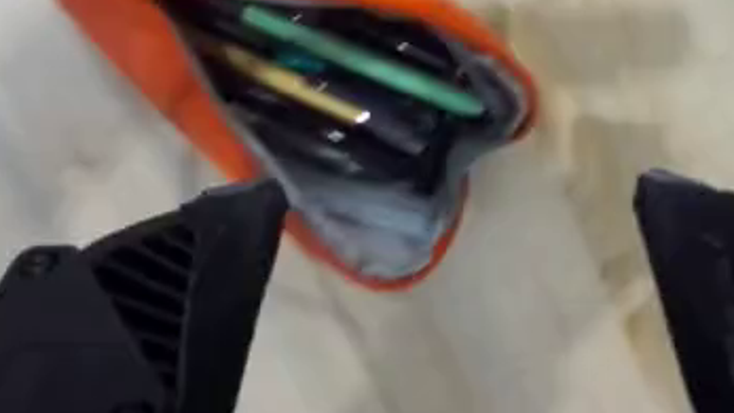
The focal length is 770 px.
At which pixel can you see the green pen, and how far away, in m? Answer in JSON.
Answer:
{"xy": [362, 62], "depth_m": 0.340}

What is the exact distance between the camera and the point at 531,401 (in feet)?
1.405

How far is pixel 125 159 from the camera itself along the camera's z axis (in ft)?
1.304

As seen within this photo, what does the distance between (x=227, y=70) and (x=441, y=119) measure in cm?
10.0

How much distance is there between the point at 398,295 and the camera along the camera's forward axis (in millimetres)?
413

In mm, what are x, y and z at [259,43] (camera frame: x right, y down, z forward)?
(-48, -73, 348)

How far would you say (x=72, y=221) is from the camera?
407 millimetres

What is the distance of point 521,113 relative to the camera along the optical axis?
0.308 metres

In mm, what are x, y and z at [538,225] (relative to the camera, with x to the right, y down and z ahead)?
(90, 10, 401)

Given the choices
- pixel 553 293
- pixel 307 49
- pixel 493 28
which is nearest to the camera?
pixel 307 49

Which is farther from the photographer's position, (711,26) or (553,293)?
(553,293)

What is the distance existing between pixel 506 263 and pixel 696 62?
0.470 feet

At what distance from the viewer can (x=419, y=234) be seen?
0.353 metres

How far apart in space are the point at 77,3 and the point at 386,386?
244 millimetres

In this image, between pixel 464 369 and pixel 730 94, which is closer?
pixel 730 94

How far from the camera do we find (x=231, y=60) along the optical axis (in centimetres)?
34.9

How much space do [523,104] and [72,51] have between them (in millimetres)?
221

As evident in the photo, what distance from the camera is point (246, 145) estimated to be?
30.7 centimetres
